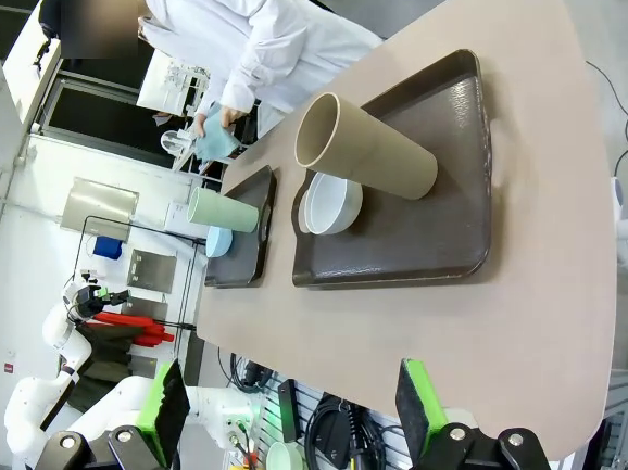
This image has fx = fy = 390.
Were the tray located at column 430, row 238 exchanged with an item placed at the very middle of the picture, in which direction, left or right, would the item be carried?
Options: left | right
right

If the pale green cup located at column 213, row 210 slides right in the image, does the sideways gap between it and the tan-brown cup located at column 341, row 142 get smaller?
Options: no | yes
yes

Scanning the image like a line of Arabic text, which would you come to first, the tan-brown cup located at column 341, row 142 or the pale green cup located at column 213, row 210?
Options: the tan-brown cup | the pale green cup
the tan-brown cup

